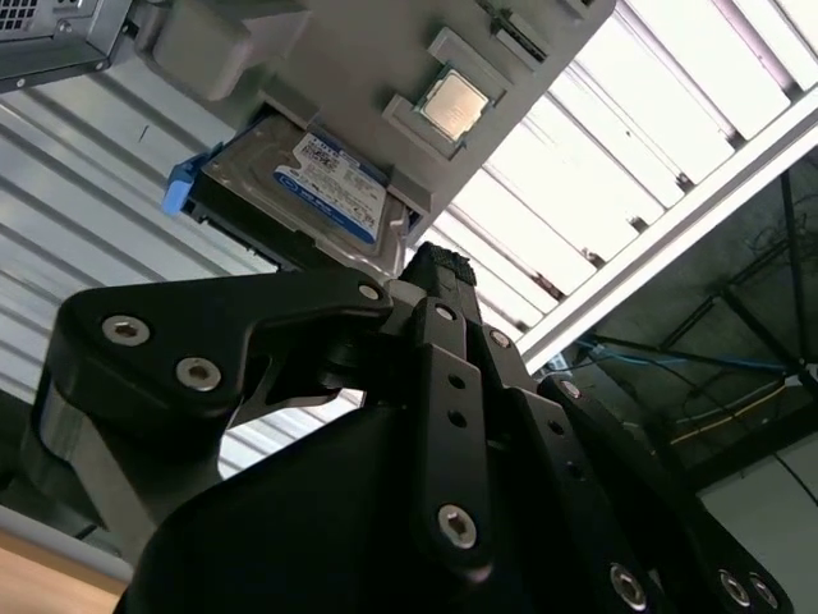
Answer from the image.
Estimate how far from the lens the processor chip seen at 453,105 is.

Around 31.5 centimetres.

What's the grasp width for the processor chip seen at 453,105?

The processor chip seen at 453,105: about 3.4 centimetres.

